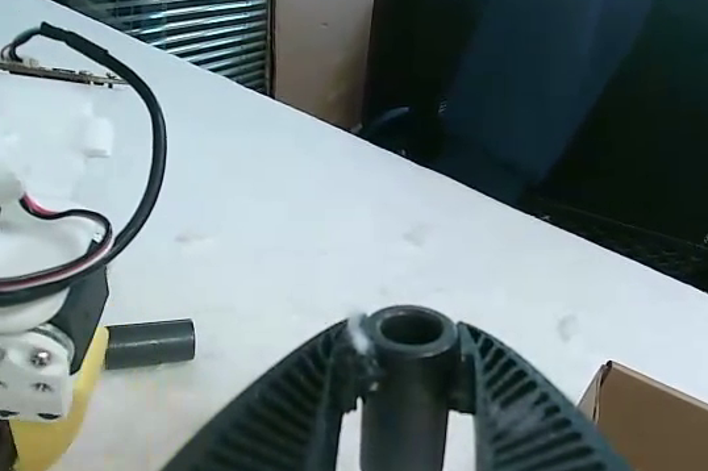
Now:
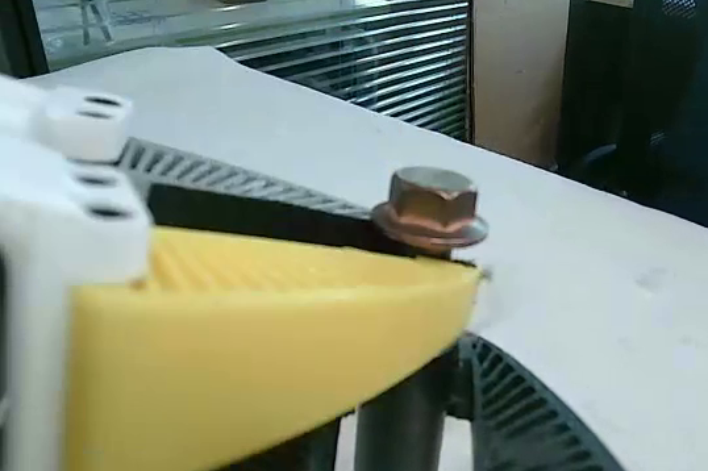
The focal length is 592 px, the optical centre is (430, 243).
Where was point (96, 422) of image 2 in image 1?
out of view
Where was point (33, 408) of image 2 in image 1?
out of view
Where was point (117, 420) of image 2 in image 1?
out of view
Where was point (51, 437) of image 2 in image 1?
out of view
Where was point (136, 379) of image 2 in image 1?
out of view
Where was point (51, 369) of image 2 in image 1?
out of view
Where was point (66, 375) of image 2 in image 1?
out of view
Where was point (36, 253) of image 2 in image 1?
out of view
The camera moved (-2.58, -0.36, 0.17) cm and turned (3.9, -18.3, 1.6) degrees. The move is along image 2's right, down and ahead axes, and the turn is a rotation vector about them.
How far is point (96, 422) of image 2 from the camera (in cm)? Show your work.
Same point in image 1: out of view, so can't triangulate
Estimated depth ≈ 6.7 cm
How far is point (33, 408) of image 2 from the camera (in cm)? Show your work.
Same point in image 1: out of view, so can't triangulate
Estimated depth ≈ 6.7 cm
